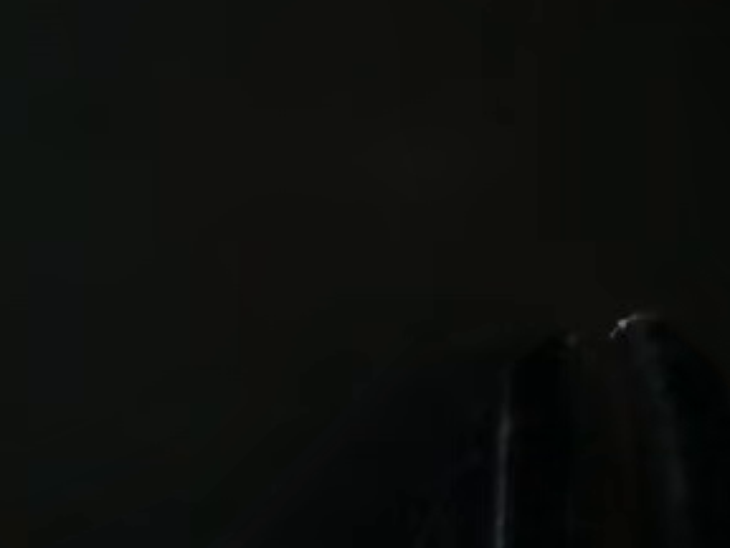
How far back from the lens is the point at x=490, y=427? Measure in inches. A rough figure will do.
roughly 3 in
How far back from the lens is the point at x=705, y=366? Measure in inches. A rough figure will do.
roughly 4 in
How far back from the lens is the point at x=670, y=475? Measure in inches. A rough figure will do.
roughly 3 in
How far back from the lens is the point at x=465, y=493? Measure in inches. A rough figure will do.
roughly 3 in
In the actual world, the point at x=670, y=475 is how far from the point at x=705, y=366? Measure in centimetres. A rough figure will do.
roughly 2 cm
